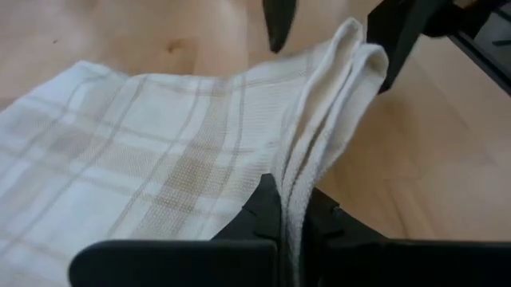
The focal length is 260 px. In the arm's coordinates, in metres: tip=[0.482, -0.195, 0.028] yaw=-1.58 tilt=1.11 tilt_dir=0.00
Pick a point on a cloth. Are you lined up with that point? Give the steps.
Cloth: pixel (139, 154)
Going straight down, the gripper lands at: (281, 191)
Gap right in the picture ~ -0.081 m
Gap up in the picture ~ 0.040 m
Picture right, in the arm's axes = (cos(yaw), sin(yaw)) = (cos(-1.58), sin(-1.58)) = (-0.009, -1.000)
Picture up, in the arm's axes = (-sin(yaw), cos(yaw)) = (1.000, -0.009)
Move = gap right * picture right + gap up * picture up = -0.081 * (-0.009, -1.000) + 0.040 * (1.000, -0.009) = (0.041, 0.081) m
Target = tip + move = (0.482, -0.195) + (0.041, 0.081) = (0.523, -0.114) m
Distance to move = sqrt(0.041**2 + 0.081**2) = 0.091 m
Lined up (within 0.02 m)? 0.091 >= 0.02, so no
